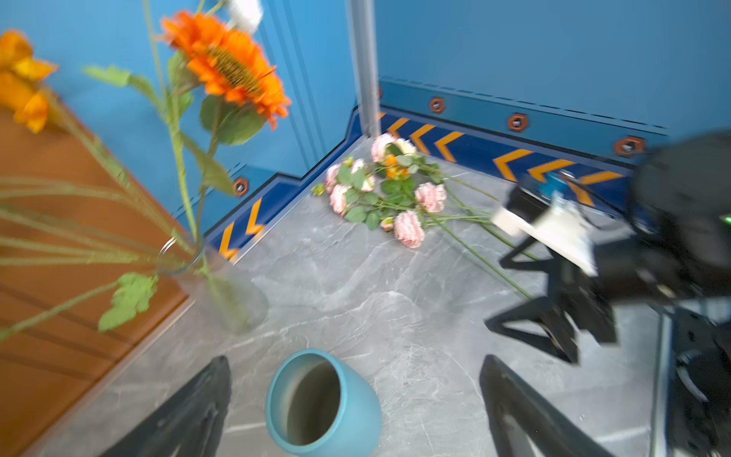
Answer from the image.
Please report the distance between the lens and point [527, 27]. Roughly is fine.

around 48 centimeters

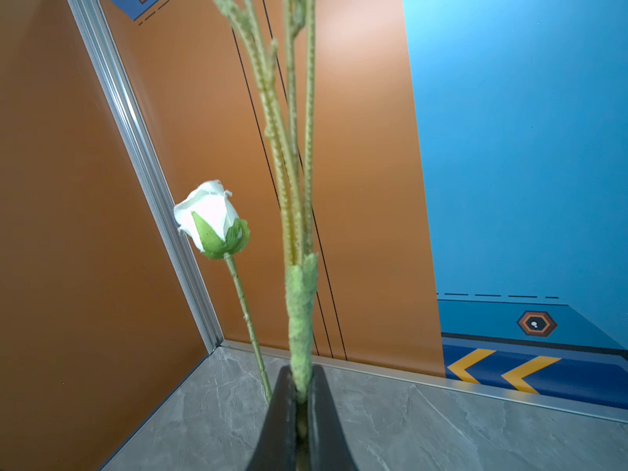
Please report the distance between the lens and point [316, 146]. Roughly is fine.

around 47 centimeters

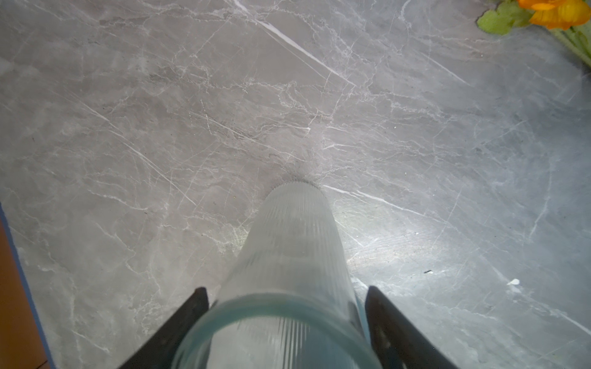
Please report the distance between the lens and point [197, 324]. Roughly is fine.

around 8 centimeters

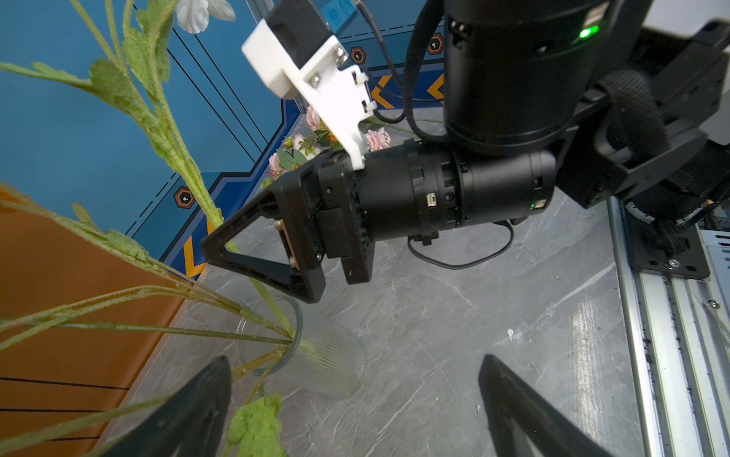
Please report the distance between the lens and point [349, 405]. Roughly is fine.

around 36 centimeters

